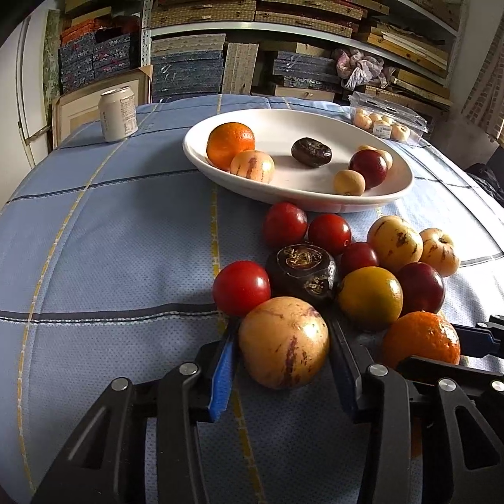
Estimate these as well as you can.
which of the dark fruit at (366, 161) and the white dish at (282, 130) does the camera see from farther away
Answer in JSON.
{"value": "white dish"}
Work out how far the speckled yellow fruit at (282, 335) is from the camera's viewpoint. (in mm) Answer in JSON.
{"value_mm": 94}
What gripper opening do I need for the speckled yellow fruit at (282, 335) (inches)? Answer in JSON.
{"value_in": 1.6}
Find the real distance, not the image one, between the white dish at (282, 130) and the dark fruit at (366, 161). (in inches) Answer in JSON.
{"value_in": 6.3}
